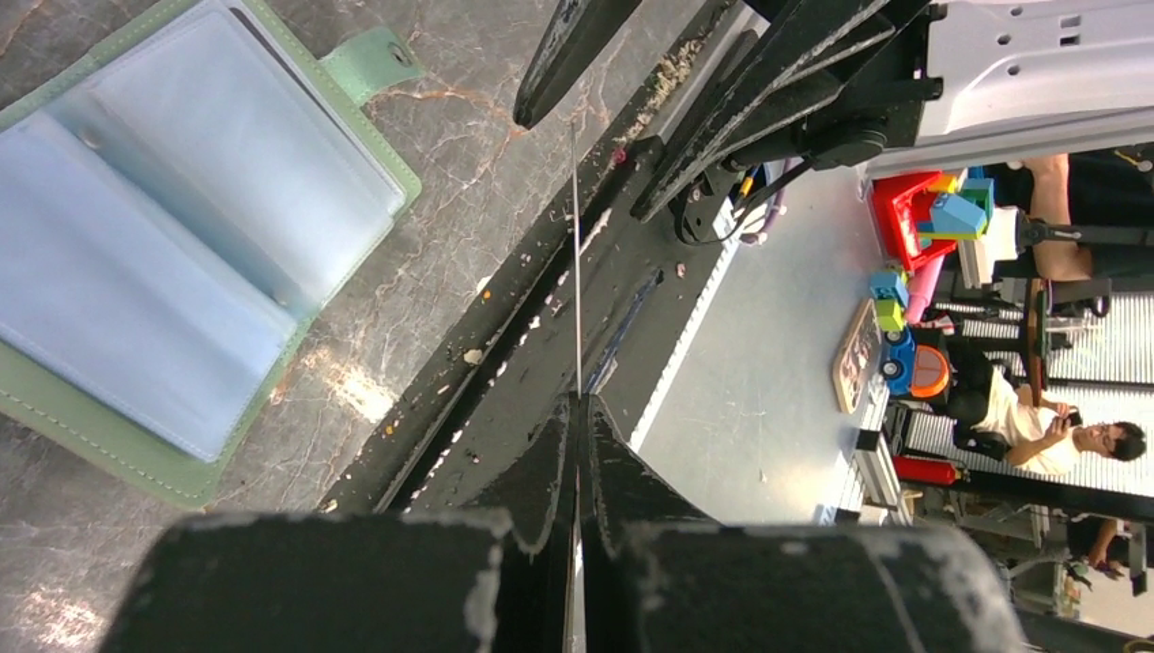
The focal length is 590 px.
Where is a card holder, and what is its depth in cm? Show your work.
Position in the image: (129, 312)
Edges: (51, 369), (171, 217)
Size in the image = √((171 − 51)² + (369 − 217)²) = 194 px
Physical size ≈ 5.7 cm
Distance from the camera = focal length × physical size ÷ size in the image = 590 × 5.7 ÷ 194 = 17.3 cm
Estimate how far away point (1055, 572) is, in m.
3.90
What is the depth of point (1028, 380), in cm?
316.8
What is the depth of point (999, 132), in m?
0.65
